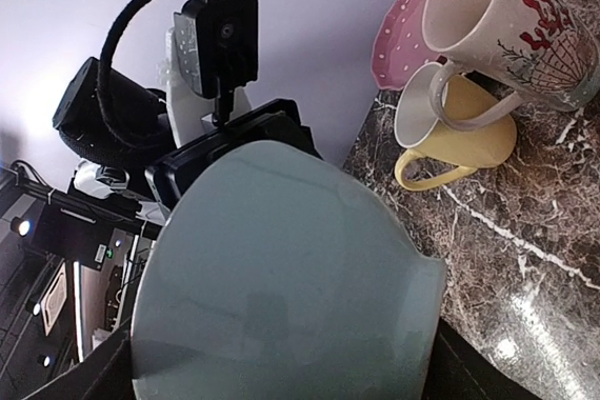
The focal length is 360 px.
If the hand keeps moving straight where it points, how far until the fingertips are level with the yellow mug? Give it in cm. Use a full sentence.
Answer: In the pointing direction, the distance still to close between the jaws and the yellow mug is 19.2cm.
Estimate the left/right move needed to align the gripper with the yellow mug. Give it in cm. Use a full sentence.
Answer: The left-right offset of the yellow mug with respect to the end effector is 17.0cm right.
